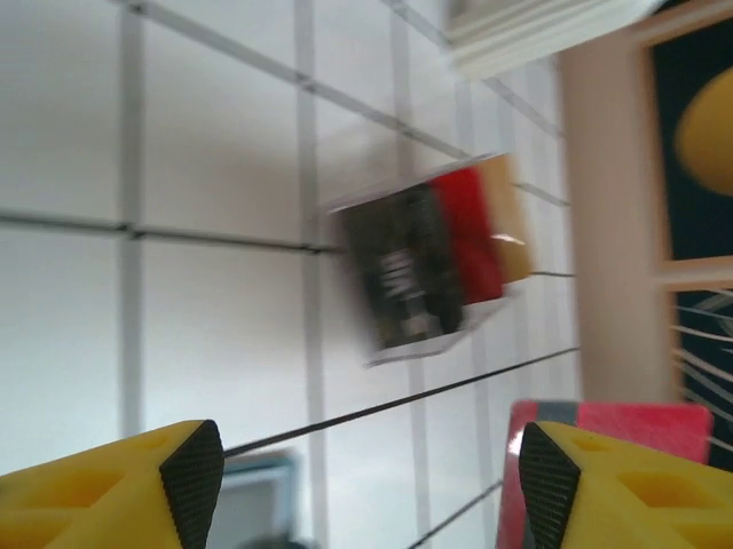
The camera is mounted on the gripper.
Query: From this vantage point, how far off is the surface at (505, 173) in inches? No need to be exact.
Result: 12in
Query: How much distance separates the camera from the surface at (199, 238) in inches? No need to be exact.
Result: 8in
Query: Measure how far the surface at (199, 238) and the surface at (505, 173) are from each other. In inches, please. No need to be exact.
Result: 8in
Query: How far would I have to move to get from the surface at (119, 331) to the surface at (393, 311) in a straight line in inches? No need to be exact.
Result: 6in
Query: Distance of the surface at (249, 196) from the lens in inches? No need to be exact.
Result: 9in
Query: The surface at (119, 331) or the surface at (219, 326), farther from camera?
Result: The surface at (219, 326)
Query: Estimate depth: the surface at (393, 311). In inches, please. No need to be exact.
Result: 11in
